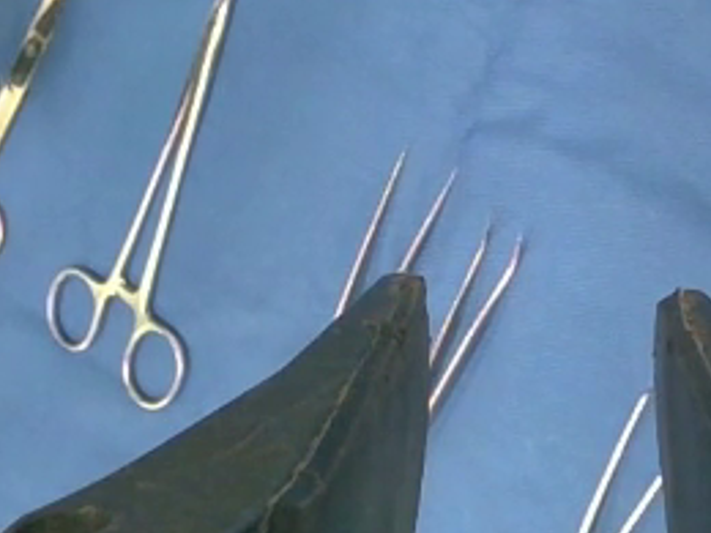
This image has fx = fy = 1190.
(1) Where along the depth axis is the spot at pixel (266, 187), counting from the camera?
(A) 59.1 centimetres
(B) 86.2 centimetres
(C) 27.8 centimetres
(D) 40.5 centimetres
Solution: D
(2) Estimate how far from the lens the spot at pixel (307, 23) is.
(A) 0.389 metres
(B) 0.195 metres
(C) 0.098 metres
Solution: A
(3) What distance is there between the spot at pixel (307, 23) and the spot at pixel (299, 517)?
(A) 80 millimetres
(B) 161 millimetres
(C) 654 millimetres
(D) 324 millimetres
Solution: D
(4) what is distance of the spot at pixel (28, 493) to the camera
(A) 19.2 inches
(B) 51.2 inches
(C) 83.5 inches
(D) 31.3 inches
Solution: A
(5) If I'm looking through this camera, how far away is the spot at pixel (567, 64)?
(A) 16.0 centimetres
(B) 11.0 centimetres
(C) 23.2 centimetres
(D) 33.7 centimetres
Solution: D
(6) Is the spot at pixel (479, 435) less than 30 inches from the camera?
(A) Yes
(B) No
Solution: A
